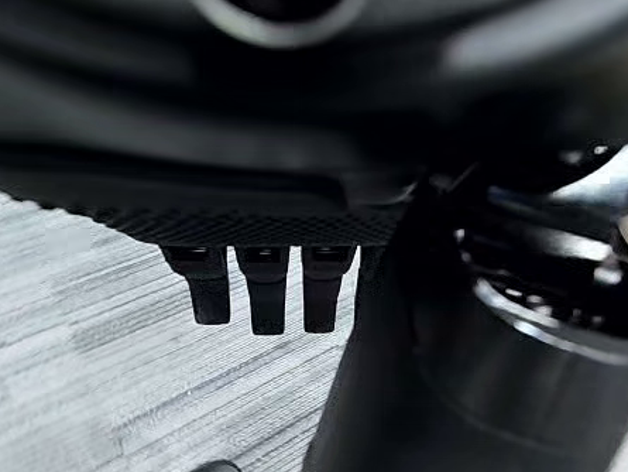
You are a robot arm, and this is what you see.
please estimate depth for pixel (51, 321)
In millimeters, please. 610 mm.
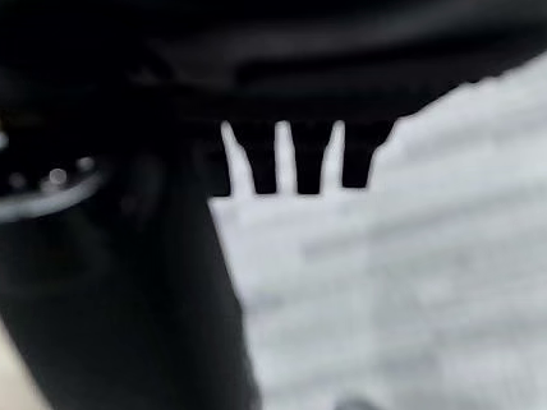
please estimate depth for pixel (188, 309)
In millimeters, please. 69 mm.
